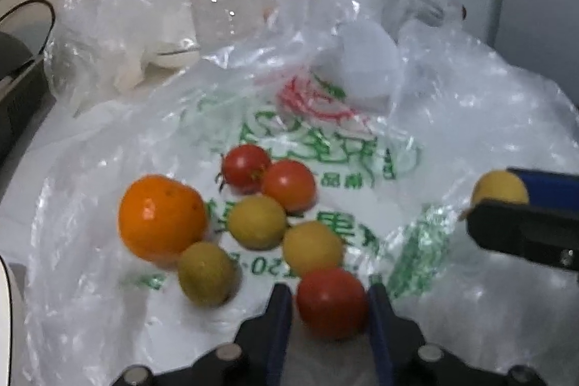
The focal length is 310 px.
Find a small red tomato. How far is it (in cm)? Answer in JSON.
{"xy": [332, 302], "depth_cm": 10.7}
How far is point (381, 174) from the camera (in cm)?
18.2
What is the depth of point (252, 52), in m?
0.168
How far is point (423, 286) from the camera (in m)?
0.131
